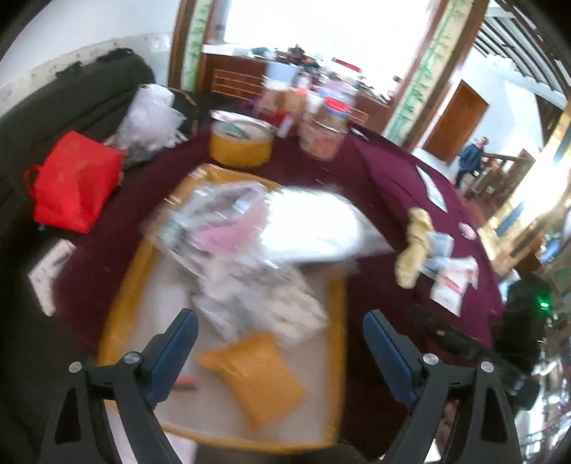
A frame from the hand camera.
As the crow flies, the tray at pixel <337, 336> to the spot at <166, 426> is seventeen centimetres.
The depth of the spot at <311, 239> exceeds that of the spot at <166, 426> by ten centimetres.
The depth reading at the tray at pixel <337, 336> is nineteen centimetres.
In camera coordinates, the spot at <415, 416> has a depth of four centimetres.
